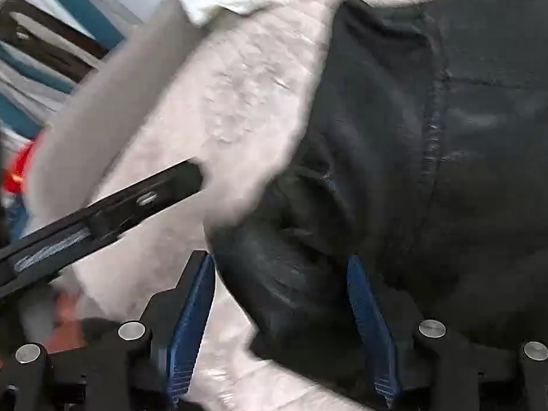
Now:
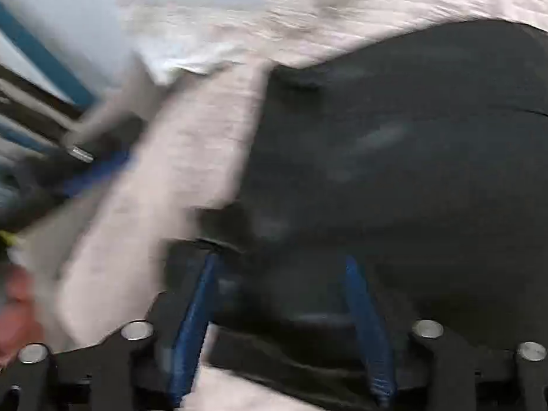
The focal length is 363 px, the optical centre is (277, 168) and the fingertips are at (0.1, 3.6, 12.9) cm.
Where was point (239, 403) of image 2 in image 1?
[271, 391]
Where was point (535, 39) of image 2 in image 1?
out of view
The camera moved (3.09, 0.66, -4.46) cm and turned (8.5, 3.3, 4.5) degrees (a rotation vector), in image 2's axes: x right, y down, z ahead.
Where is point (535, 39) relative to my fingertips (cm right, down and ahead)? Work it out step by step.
Match in image 1: out of view, so can't triangulate
Depth ~ 19.4 cm
Right of the camera ~ 18.0 cm
Down from the camera ~ -9.0 cm
From the fingertips = (right, down, depth) - fingertips = (18.0, -9.0, 19.4) - (0.1, 3.6, 12.9) = (17.9, -12.6, 6.5) cm
Is that point where the fingertips would close? no
